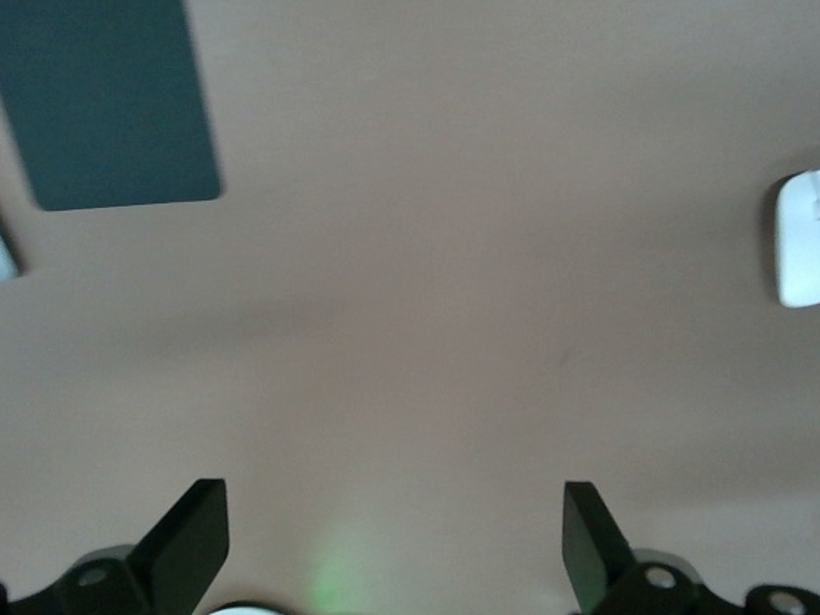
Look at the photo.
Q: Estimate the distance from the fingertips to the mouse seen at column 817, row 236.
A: Approximately 41.8 centimeters.
